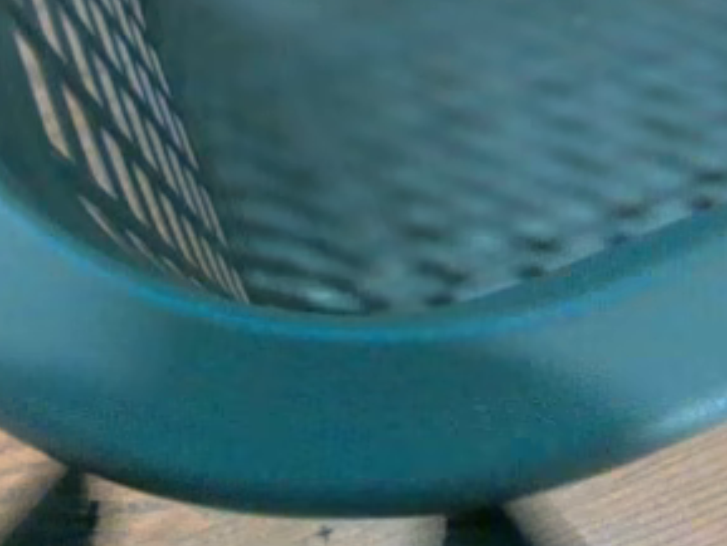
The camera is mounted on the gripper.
A string stretched from the point at (660, 368) to the point at (323, 227) would measure 26cm.
From the camera's viewpoint, the farther of the point at (464, 144) and the point at (298, 366) is the point at (464, 144).
The point at (290, 305) sits 33cm from the camera.
From the lens, the point at (660, 368) is about 9cm away.
Seen from the camera, the point at (293, 94) lies at a depth of 36cm.
